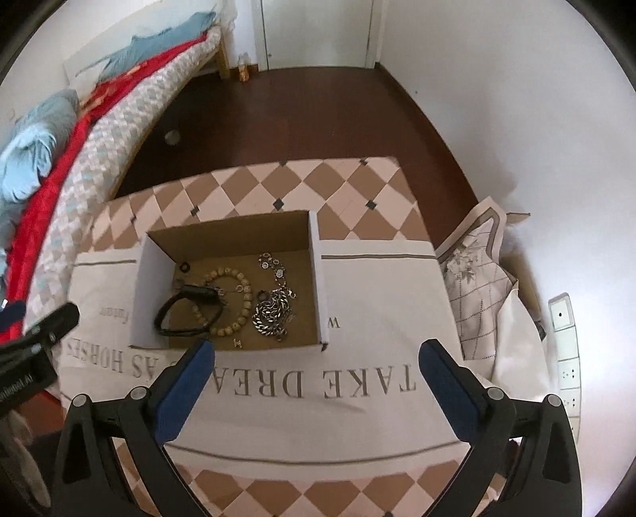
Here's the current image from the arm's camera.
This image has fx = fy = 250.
Checking: how far is pixel [380, 120] from my camera right now? Roughly is fine. Say it as you would aloud.

Forty-four inches

Need to know how much deeper pixel [301, 423] is than pixel [171, 422]. Roughly is fine. Say it as you would aloud.

Six inches

What is the depth value of pixel [229, 222]? Roughly is fine. Say it as you would aloud.

Nine inches

Which one is more distant from the lens: pixel [245, 394] or pixel [458, 146]?

Pixel [458, 146]

87 inches: is pixel [157, 171] farther than that from the camera?

No

distance pixel [245, 394] and pixel [380, 120]
Roughly is fine. Say it as you would aloud.

Fifty-four inches

